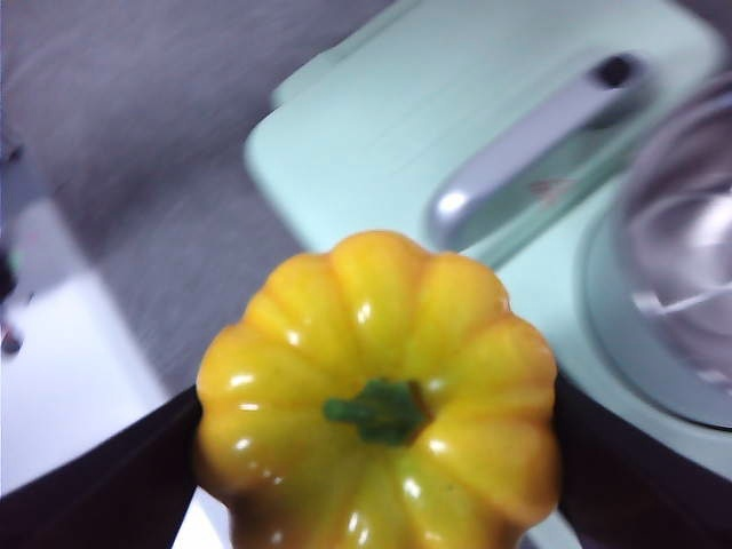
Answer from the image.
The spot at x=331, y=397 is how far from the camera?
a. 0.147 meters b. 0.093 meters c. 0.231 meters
b
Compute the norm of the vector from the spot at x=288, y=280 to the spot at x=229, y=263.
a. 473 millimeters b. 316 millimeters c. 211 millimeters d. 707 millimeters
b
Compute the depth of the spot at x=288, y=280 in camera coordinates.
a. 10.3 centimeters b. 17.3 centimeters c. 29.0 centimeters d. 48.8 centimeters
a
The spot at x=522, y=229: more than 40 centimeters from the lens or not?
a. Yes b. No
b
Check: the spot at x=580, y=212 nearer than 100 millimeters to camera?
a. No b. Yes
a
